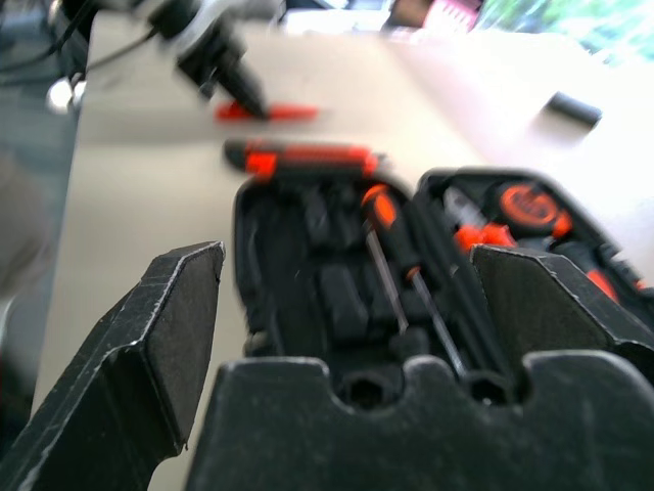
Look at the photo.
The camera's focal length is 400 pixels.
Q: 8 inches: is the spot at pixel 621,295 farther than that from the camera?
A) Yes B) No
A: A
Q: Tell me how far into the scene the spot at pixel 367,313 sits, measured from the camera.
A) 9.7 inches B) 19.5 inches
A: A
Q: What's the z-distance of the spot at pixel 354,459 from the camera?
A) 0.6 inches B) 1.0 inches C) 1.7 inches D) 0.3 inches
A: C
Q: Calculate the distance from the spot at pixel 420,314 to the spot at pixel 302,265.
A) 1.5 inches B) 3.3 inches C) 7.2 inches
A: B
